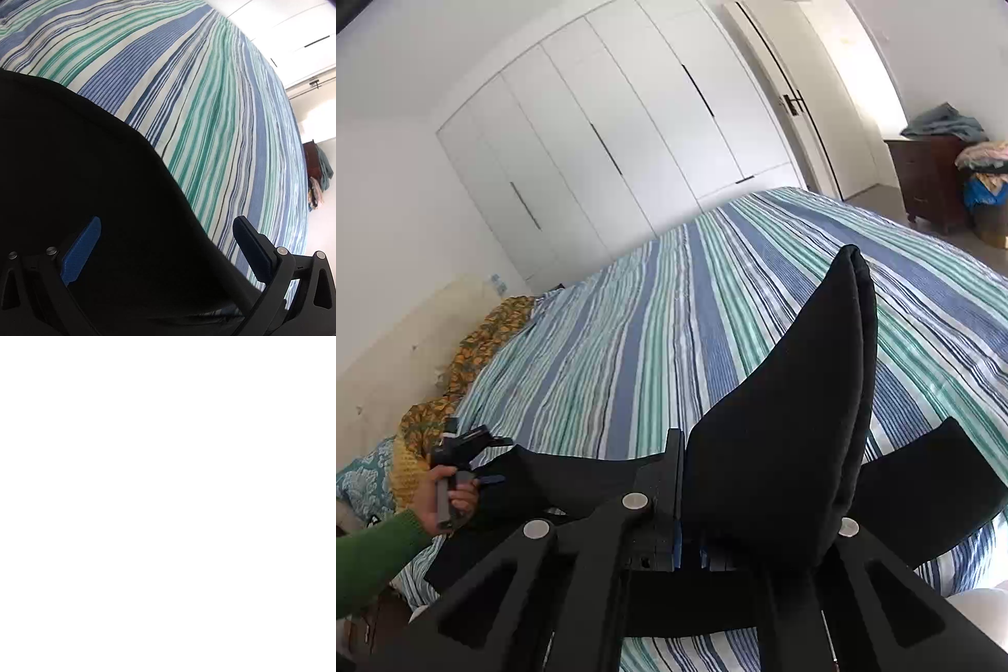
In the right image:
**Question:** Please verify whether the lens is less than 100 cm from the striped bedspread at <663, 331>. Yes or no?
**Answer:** yes

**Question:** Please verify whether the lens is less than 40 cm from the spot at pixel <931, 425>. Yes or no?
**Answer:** yes

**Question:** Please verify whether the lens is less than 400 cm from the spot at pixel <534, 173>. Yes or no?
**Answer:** yes

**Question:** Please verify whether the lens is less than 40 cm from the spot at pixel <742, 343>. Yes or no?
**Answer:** no

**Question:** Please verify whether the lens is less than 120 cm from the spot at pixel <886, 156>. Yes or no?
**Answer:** no

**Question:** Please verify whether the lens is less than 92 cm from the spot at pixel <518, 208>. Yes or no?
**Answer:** no

